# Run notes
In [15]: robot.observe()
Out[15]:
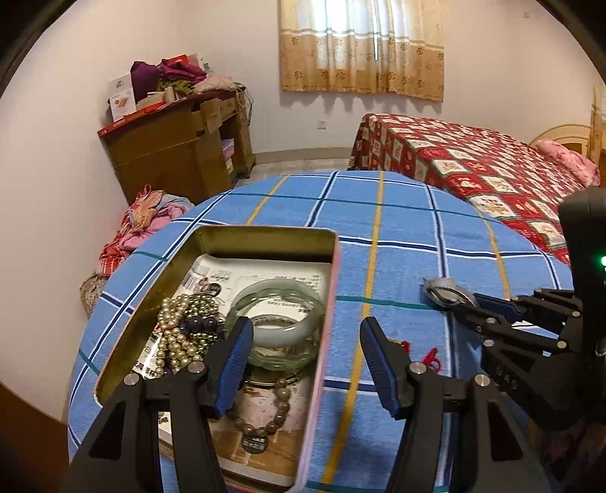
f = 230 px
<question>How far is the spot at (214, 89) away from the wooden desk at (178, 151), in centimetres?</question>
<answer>around 53.2 cm</answer>
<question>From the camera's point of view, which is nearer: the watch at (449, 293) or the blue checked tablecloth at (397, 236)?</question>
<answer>the watch</answer>
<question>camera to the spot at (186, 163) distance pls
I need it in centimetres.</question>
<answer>around 94.3 cm</answer>
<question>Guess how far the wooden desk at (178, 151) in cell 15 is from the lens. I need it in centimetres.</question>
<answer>around 89.8 cm</answer>
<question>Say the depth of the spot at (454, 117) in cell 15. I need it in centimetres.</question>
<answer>around 163.6 cm</answer>
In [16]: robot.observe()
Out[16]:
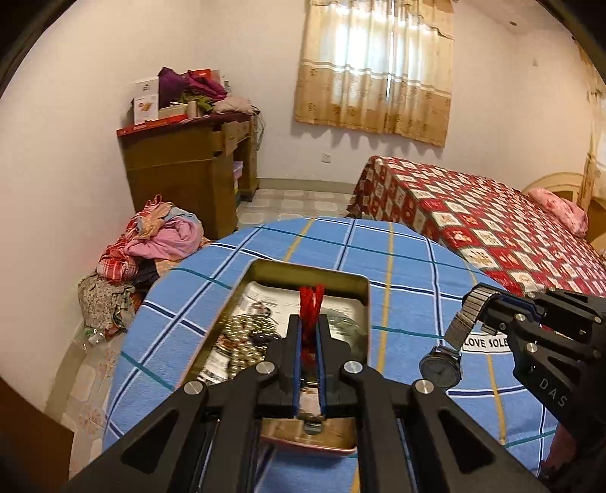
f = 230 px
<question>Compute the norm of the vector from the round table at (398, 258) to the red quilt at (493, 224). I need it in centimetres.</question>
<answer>around 50.0 cm</answer>
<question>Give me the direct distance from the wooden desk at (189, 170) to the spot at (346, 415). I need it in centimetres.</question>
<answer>around 120.7 cm</answer>
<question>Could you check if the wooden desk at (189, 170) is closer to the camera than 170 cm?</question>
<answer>yep</answer>
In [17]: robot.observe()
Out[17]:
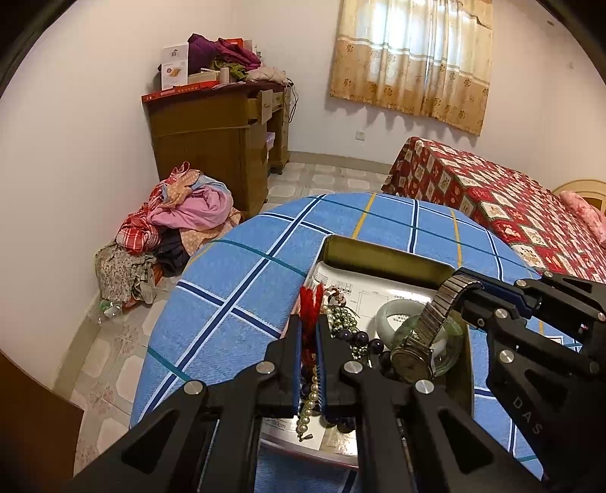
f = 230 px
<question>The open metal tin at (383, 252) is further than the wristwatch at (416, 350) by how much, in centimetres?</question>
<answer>around 11.0 cm</answer>
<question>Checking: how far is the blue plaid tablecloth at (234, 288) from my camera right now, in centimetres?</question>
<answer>around 21.8 cm</answer>
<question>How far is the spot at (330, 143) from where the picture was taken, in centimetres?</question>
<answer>around 196.4 cm</answer>
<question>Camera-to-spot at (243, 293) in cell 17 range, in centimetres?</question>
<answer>around 21.4 cm</answer>
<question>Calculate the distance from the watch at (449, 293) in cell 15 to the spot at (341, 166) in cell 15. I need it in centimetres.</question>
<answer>around 197.8 cm</answer>
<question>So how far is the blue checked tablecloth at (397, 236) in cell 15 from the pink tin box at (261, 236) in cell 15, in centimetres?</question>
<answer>around 15.0 cm</answer>
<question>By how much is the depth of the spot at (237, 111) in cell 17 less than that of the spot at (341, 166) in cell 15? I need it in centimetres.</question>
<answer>109.1 cm</answer>
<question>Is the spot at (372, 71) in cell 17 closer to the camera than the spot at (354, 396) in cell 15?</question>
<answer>nope</answer>
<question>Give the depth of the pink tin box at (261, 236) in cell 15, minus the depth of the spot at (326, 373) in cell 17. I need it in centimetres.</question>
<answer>14.2 cm</answer>
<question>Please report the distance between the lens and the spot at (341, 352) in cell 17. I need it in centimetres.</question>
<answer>around 8.8 cm</answer>
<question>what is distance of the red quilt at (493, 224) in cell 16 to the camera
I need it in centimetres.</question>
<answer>around 56.3 cm</answer>
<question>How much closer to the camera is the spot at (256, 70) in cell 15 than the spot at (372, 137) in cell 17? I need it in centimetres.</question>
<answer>42.0 cm</answer>
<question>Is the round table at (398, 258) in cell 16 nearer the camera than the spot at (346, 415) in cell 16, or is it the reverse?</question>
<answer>the spot at (346, 415) in cell 16</answer>
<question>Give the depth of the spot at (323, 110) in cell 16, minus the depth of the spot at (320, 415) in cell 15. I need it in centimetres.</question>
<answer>158.7 cm</answer>
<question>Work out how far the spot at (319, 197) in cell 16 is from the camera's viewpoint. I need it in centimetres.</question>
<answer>around 213.8 cm</answer>
